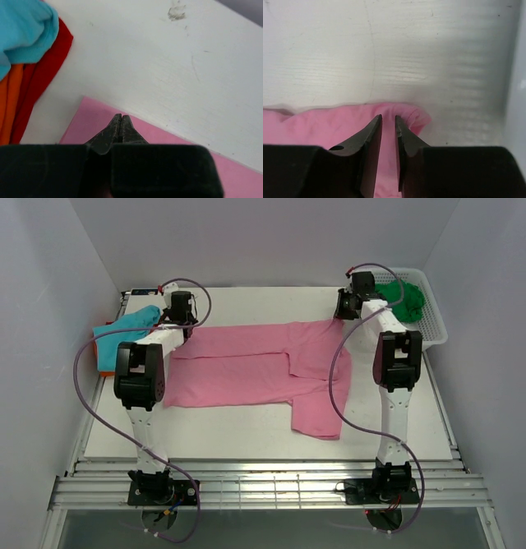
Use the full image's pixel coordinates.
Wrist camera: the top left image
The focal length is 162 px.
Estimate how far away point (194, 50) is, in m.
0.228
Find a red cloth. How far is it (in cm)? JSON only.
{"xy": [45, 74], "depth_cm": 19.2}
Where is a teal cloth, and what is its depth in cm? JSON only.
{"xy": [24, 29], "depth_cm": 13.3}
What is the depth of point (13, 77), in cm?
16.0
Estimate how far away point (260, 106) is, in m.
0.230
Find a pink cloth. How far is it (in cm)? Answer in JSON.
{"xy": [82, 126], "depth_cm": 19.8}
